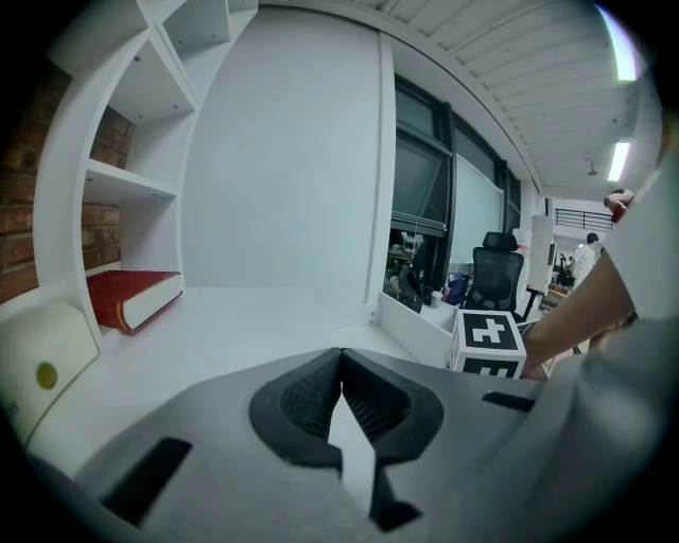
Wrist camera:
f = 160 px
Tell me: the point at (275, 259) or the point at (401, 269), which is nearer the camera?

the point at (275, 259)

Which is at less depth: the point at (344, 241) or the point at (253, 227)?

the point at (253, 227)

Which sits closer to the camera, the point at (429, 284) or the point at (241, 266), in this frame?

the point at (241, 266)

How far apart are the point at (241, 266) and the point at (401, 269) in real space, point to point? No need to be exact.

43 inches

